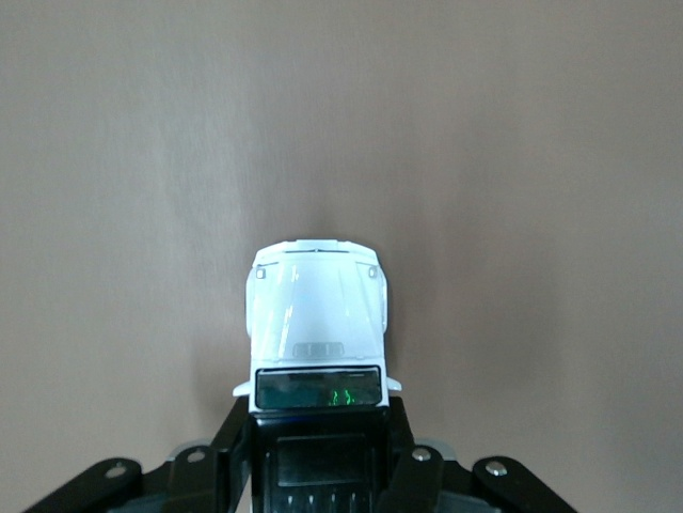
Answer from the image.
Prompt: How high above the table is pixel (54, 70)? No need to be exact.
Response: 0 centimetres

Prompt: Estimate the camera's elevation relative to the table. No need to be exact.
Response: 17 centimetres

